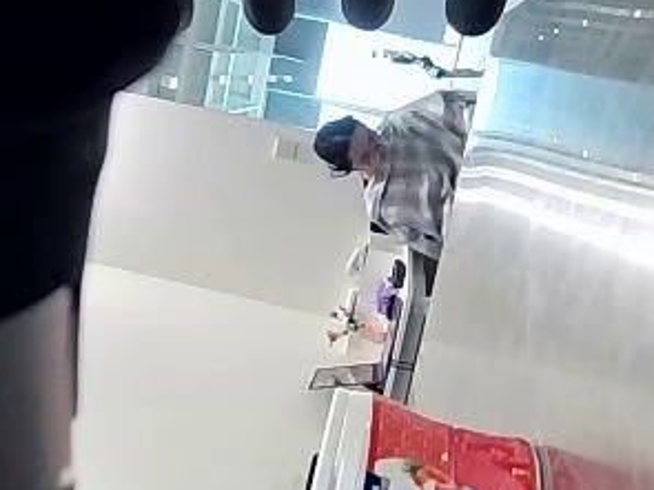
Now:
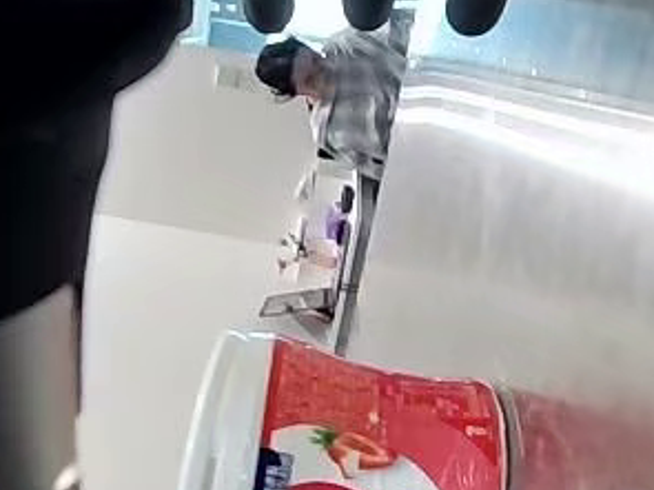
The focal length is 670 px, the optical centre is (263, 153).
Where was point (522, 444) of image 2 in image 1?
[552, 486]
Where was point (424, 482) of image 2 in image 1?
out of view
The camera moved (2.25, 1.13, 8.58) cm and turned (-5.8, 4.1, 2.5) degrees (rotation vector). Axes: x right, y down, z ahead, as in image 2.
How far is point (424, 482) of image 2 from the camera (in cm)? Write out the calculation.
Match in image 1: out of view, so can't triangulate
Depth ≈ 20.2 cm
